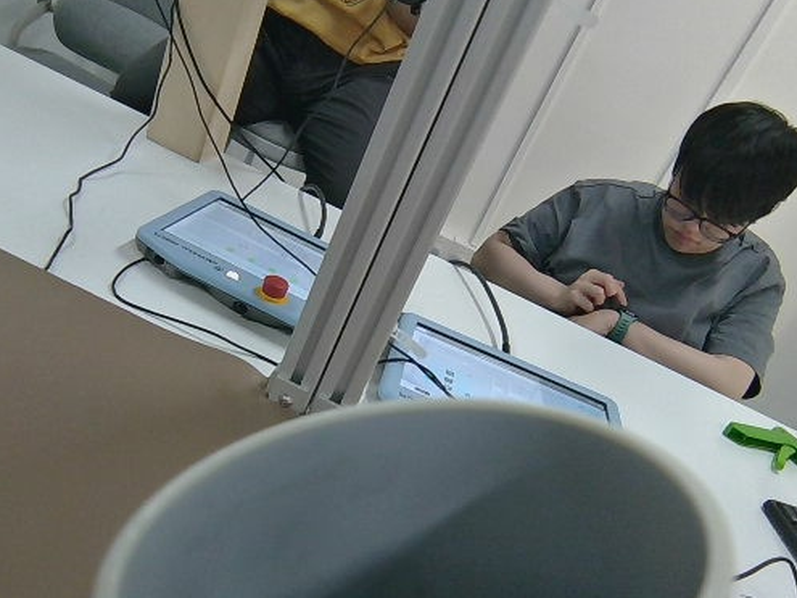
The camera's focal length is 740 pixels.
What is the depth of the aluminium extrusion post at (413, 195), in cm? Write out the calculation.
Actual span ~ 6.1 cm
Endpoints: (359, 169), (449, 213)
Apparent span = sqrt((449 - 359)**2 + (213 - 169)**2) = 100 px
Distance = focal length * actual span / apparent span = 740 * 6.1 / 100 = 45.1 cm
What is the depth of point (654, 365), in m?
1.210
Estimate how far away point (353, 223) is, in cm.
47.2
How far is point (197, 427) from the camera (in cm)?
50.0
